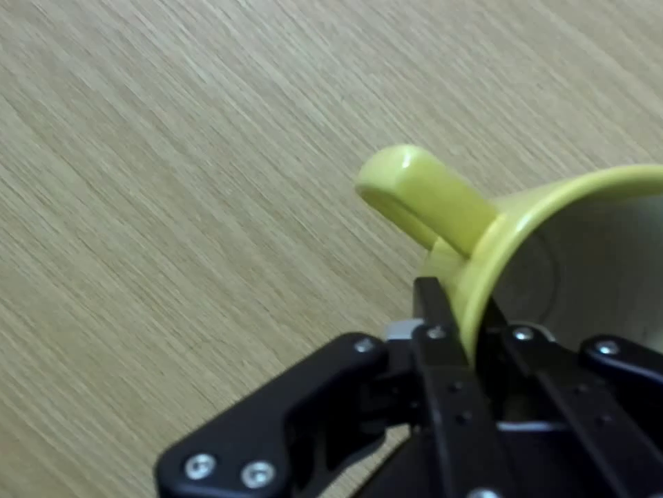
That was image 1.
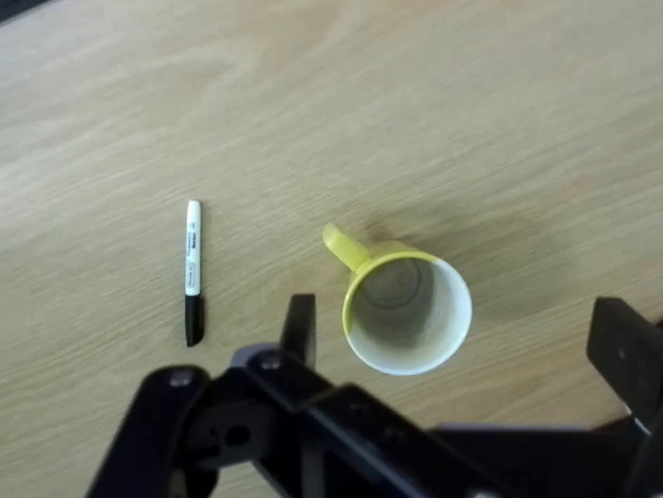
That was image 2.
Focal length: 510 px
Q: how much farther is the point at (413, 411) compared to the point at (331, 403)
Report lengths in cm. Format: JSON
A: {"answer_cm": 42.0}
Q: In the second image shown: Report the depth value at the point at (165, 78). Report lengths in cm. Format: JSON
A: {"answer_cm": 42.4}
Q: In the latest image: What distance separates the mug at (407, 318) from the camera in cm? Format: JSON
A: {"answer_cm": 45.9}
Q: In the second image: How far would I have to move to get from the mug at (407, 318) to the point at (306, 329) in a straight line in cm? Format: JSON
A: {"answer_cm": 33.9}
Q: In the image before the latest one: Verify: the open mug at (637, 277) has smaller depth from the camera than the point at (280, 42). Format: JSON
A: {"answer": true}
